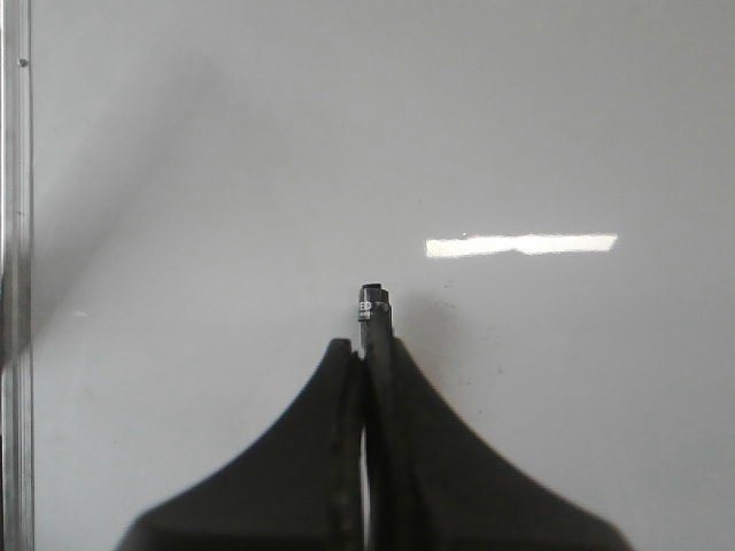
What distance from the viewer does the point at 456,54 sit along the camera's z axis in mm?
395

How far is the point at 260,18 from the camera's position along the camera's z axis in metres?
0.400

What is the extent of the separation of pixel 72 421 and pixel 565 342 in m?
0.339

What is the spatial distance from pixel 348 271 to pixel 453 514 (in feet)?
1.075

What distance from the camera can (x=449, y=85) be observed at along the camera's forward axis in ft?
1.292

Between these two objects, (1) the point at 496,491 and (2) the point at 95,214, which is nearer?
(1) the point at 496,491

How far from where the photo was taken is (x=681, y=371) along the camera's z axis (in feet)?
1.234

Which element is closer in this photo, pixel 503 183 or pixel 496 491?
pixel 496 491

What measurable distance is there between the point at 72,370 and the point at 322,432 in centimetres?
36.8

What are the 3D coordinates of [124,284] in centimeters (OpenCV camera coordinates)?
(-16.9, 2.4, 39.2)

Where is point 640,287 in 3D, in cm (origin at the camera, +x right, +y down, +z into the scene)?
(18.3, 2.5, 38.1)

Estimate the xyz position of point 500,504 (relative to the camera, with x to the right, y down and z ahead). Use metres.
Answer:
(0.015, 0.029, 0.064)

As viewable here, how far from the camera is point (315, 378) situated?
0.347ft

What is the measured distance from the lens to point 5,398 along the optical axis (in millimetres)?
386

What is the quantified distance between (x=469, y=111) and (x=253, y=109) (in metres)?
0.151

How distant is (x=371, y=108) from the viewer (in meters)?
0.394

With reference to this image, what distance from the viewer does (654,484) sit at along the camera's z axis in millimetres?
373

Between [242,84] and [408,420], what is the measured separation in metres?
0.354

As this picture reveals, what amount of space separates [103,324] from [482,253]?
0.870 ft

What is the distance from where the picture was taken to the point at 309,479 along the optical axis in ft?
0.221
